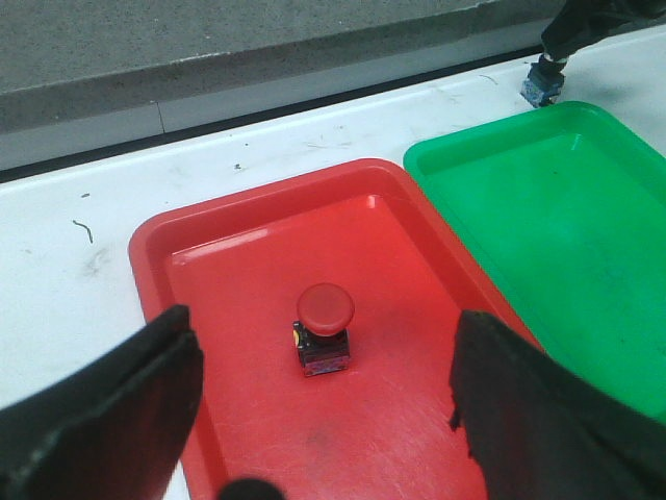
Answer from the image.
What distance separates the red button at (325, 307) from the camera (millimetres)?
337 millimetres
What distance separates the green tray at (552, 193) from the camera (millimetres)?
529 millimetres
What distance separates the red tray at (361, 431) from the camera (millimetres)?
361 millimetres
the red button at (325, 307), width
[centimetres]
3.6 centimetres
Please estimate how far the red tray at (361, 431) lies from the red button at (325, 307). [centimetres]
9.7 centimetres
